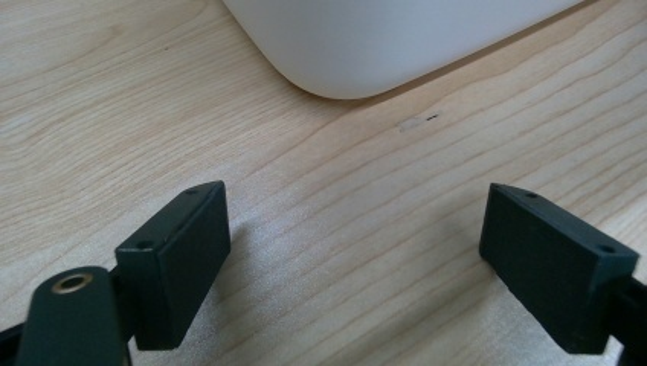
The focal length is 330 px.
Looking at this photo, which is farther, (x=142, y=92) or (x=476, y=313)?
(x=142, y=92)

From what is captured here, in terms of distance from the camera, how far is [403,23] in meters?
0.100

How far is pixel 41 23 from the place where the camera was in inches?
5.96

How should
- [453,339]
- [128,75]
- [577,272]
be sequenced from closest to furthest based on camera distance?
[577,272], [453,339], [128,75]

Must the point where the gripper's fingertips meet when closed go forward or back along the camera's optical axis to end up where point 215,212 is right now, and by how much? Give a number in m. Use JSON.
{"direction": "back", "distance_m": 0.030}

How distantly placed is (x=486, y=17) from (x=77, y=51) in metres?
0.167

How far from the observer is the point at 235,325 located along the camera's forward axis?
92mm

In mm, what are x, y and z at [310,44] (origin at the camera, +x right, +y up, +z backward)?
(-4, 44, -104)

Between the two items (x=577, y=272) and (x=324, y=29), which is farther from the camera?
(x=324, y=29)

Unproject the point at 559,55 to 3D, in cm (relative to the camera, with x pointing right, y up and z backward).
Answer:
(10.4, 5.6, -14.5)

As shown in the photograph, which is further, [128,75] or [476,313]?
[128,75]

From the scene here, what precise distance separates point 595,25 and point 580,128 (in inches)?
2.67

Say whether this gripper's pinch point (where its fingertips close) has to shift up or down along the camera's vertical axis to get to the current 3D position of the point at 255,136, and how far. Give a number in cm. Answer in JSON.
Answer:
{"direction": "up", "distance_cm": 2.5}

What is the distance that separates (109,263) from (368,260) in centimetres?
7.9

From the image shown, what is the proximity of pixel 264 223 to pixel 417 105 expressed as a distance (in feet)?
0.244

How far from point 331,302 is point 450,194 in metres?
0.054

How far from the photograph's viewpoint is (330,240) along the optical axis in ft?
0.343

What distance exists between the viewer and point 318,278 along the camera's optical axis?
0.099 m

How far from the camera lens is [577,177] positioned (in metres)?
0.115

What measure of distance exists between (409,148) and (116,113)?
11.2 centimetres

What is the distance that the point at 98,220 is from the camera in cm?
10.6

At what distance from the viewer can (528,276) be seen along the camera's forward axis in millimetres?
74

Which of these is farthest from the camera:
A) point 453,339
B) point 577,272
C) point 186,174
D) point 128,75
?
point 128,75

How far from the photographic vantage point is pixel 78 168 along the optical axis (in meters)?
0.115

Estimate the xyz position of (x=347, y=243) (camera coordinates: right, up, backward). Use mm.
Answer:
(7, -19, -104)

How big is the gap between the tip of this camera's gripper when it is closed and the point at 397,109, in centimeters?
4.4

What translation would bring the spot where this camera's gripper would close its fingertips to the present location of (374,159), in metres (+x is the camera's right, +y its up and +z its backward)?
(0.009, 0.016, -0.005)
